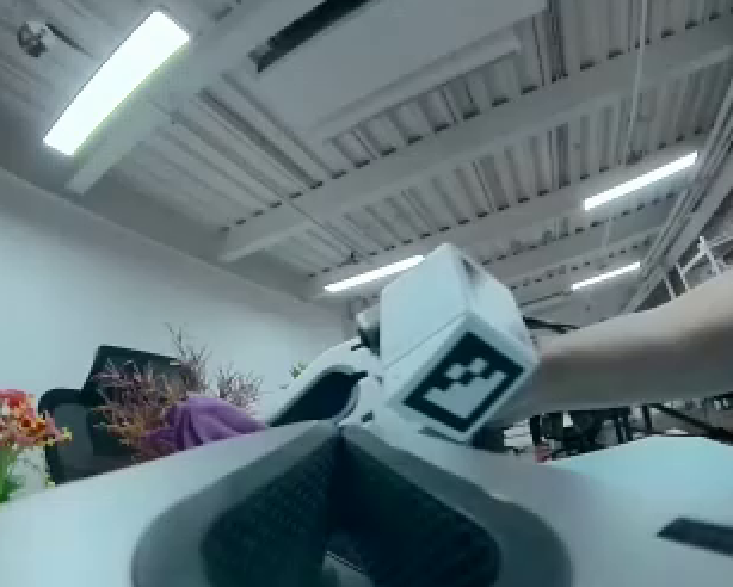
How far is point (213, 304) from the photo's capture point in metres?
4.107

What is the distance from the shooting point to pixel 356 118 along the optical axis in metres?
2.463

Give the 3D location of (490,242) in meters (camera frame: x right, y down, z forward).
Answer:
(1.784, -0.709, 5.002)

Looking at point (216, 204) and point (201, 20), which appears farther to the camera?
point (216, 204)

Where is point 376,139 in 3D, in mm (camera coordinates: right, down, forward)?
(105, -1490, 3280)

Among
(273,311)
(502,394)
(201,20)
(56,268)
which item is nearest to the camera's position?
(502,394)

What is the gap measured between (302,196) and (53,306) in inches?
107.10

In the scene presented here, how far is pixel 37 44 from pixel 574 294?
7737 millimetres

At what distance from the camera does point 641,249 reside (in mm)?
5647

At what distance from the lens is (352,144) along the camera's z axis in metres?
3.283

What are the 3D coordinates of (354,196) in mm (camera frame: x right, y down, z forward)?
(-118, -997, 3611)

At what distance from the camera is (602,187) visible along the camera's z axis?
14.249 ft

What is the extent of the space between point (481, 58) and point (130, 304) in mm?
3729

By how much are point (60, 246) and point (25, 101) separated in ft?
4.297

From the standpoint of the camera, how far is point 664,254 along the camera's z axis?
5.716 metres

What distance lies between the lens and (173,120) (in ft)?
8.160

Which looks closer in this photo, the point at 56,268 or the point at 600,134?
the point at 56,268

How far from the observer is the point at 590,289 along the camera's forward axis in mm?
6298

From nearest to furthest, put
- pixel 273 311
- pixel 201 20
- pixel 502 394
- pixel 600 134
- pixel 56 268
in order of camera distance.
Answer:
pixel 502 394
pixel 201 20
pixel 56 268
pixel 600 134
pixel 273 311

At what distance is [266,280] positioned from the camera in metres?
5.040

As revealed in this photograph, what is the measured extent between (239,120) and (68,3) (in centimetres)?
161.1

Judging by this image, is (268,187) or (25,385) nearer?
(25,385)

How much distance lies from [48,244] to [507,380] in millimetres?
3684
